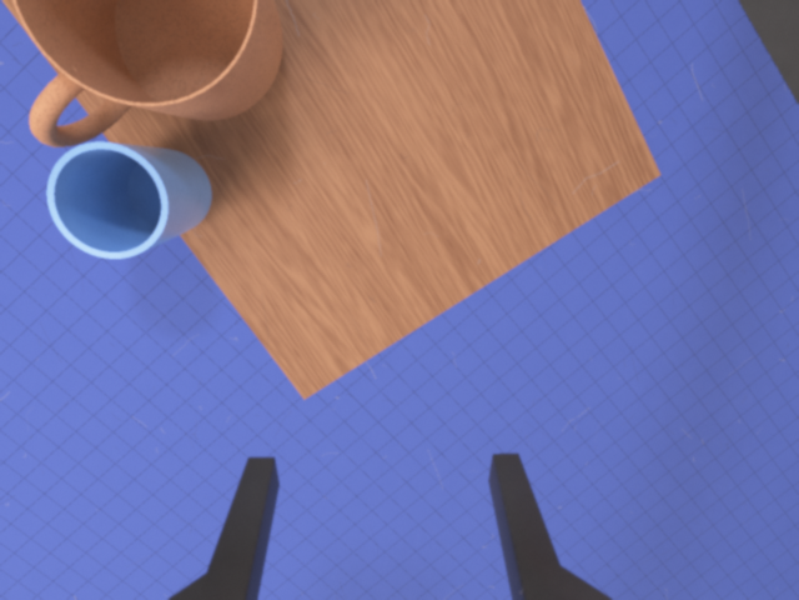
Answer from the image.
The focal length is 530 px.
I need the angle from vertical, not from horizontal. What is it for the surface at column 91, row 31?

1 deg.

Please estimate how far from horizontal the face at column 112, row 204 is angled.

89 deg.

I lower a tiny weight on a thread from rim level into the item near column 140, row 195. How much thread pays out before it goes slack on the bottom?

77 millimeters.

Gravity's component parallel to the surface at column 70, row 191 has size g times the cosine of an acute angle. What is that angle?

0 deg.

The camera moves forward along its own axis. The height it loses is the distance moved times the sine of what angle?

75 deg.

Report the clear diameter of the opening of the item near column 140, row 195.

44 millimeters.

